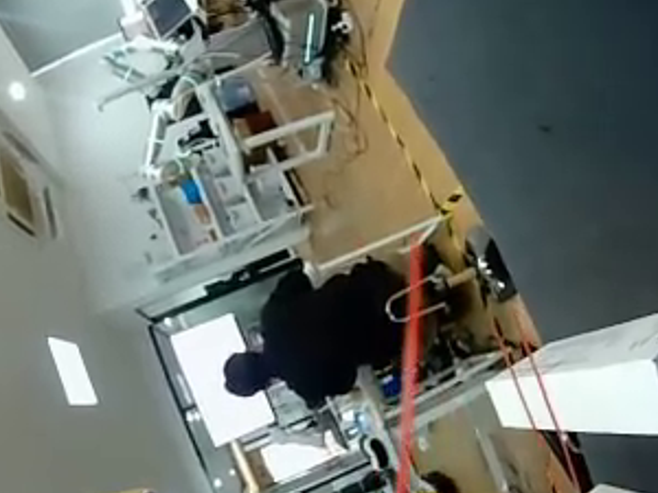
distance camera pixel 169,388 I'd say 594.4 centimetres.
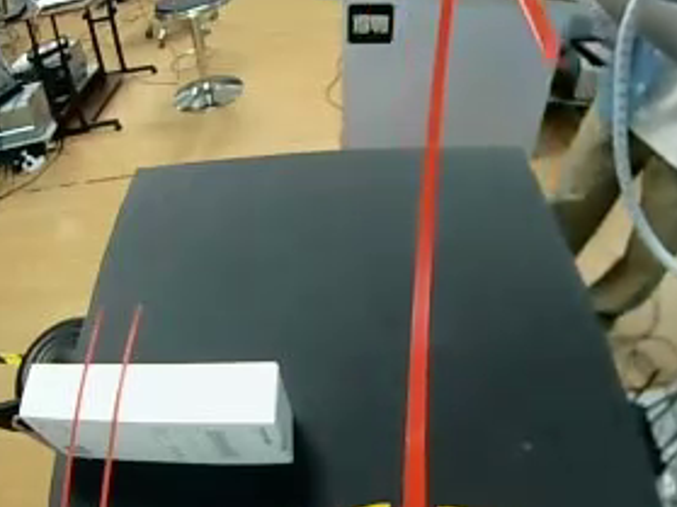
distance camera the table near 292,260 I'd say 70.6 centimetres.
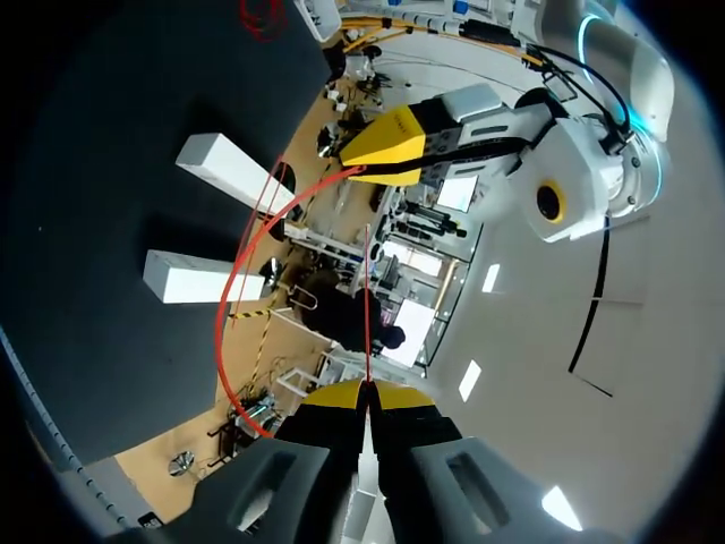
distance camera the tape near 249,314 I'd say 191.2 centimetres.
